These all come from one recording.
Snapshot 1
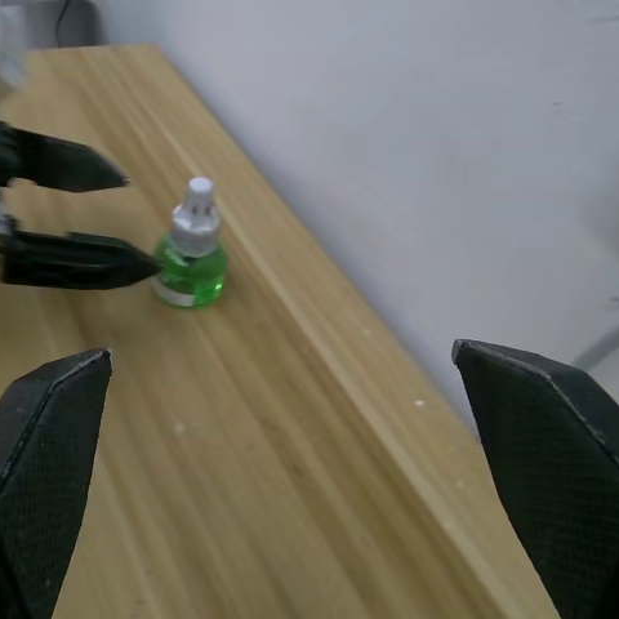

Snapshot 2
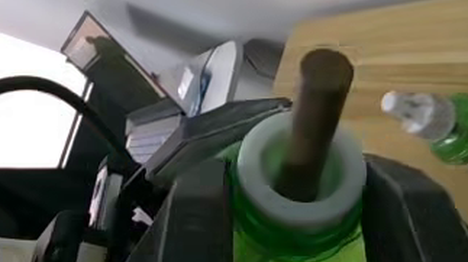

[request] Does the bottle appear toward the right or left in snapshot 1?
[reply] left
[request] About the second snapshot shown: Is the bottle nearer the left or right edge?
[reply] right
